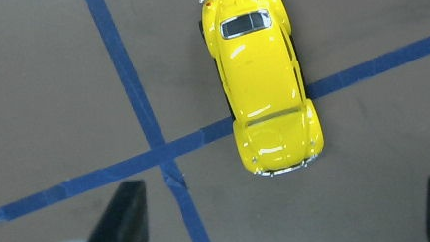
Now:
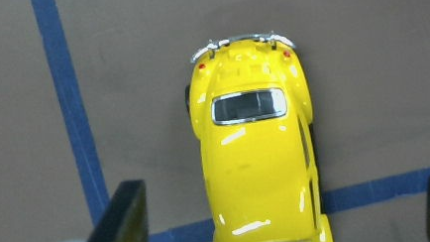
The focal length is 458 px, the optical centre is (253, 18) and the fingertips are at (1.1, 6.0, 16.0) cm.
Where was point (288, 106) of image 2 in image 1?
[273, 20]
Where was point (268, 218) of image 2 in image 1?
[269, 99]
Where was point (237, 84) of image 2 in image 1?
[235, 11]
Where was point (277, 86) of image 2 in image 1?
[263, 8]
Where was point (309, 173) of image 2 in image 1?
[293, 63]
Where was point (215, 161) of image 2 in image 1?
[228, 65]
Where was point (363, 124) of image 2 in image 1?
[327, 32]
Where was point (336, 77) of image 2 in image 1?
[304, 1]
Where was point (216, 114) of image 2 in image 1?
[224, 32]
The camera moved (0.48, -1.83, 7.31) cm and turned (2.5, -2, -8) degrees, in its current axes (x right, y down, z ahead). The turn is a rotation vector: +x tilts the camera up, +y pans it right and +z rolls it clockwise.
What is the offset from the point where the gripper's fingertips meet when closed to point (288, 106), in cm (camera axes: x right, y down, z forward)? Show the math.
Match in image 1: (273, 20)
Lens distortion: small
With the camera's turn undone = (273, 20) rotated by (-2.5, 2, 8) degrees = (287, 44)
Shift in y = 44 - 106 = -62 px
Pixels from centre = 44 - 18 = 26 px
Depth = (focal length * move down - pixels from centre * move ahead) / shift = (458 * (-1.83) - 26 * 7.31) / (-62) = (-838.14 - 190.06) / (-62) = -1028.2 / (-62) = 16.6 cm
Right of the camera = (x - centre x) * depth / focal length = (288 - 253) * 16.6 / 458 = 1.3 cm
Down from the camera = (y - centre y) * depth / focal length = (106 - 18) * 16.6 / 458 = 3.2 cm
From the fingertips = (right, down, depth) - fingertips = (1.3, 3.2, 16.6) - (1.1, 6.0, 16.0) = (0.2, -2.8, 0.6) cm
If I closed now, would that point be between the fingertips? no
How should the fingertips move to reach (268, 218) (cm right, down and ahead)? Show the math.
Match in image 1: (269, 99)
Lens distortion: small
With the camera's turn undone = (269, 99) rotated by (-2.5, 2, 8) degrees = (272, 122)
Shift in y = 122 - 218 = -96 px
Pixels from centre = 122 - 18 = 104 px
Depth = (focal length * move down - pixels from centre * move ahead) / shift = (458 * (-1.83) - 104 * 7.31) / (-96) = (-838.14 - 760.24) / (-96) = -1598.38 / (-96) = 16.6 cm
Right of the camera = (x - centre x) * depth / focal length = (268 - 253) * 16.6 / 458 = 0.5 cm
Down from the camera = (y - centre y) * depth / focal length = (218 - 18) * 16.6 / 458 = 7.2 cm
From the fingertips = (right, down, depth) - fingertips = (0.5, 7.2, 16.6) - (1.1, 6.0, 16.0) = (-0.6, 1.2, 0.6) cm
If I closed now, would that point be between the fingertips? maybe
